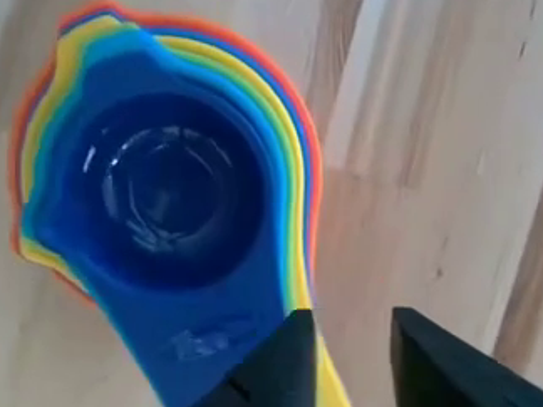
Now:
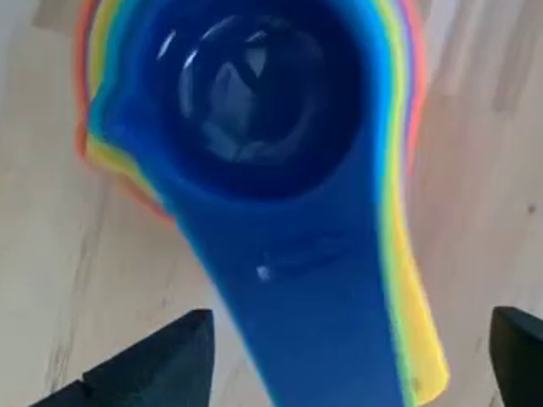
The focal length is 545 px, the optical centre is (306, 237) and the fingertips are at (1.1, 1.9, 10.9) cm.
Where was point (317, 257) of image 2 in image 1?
[229, 336]
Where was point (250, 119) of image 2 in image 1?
[167, 217]
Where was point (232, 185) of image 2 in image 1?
[152, 275]
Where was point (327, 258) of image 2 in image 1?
[238, 337]
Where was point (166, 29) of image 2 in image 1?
[89, 146]
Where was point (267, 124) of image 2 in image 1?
[182, 221]
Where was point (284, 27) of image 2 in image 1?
[194, 138]
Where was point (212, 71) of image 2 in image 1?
[131, 176]
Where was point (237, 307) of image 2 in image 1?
[158, 383]
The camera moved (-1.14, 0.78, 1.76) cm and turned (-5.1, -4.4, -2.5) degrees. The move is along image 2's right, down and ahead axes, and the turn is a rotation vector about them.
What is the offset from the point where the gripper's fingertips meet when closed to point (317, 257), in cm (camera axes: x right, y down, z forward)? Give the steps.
In image 1: (229, 336)
Lens distortion: small
With the camera's turn undone = (229, 336) rotated by (5.1, 4.4, 2.5) degrees = (269, 283)
Parallax in x = 269 - 317 = -48 px
Pixels from centre = 269 - 306 = -37 px
Depth = (focal length * move right - pixels from centre * move ahead) / parallax = (545 * (-1.14) - (-37) * 1.76) / (-48) = (-621.3 - (-65.12)) / (-48) = -556.18 / (-48) = 11.6 cm
Right of the camera = (x - centre x) * depth / focal length = (317 - 306) * 11.6 / 545 = 0.2 cm
Down from the camera = (y - centre y) * depth / focal length = (257 - 237) * 11.6 / 545 = 0.4 cm
From the fingertips = (right, down, depth) - fingertips = (0.2, 0.4, 11.6) - (1.1, 1.9, 10.9) = (-0.9, -1.5, 0.7) cm
Would closing now pinch that exact spot? maybe
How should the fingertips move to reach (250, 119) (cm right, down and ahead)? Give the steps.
In image 1: (167, 217)
Lens distortion: small
With the camera's turn undone = (167, 217) rotated by (5.1, 4.4, 2.5) degrees = (212, 164)
Parallax in y = 164 - 119 = 45 px
Pixels from centre = 164 - 237 = -73 px
Depth = (focal length * move down - pixels from centre * move ahead) / parallax = (545 * 0.78 - (-73) * 1.76) / 45 = (425.1 - (-128.48)) / 45 = 553.58 / 45 = 12.3 cm
Right of the camera = (x - centre x) * depth / focal length = (250 - 306) * 12.3 / 545 = -1.3 cm
Down from the camera = (y - centre y) * depth / focal length = (119 - 237) * 12.3 / 545 = -2.7 cm
From the fingertips = (right, down, depth) - fingertips = (-1.3, -2.7, 12.3) - (1.1, 1.9, 10.9) = (-2.4, -4.6, 1.4) cm
Would closing now pinch that exact spot? no
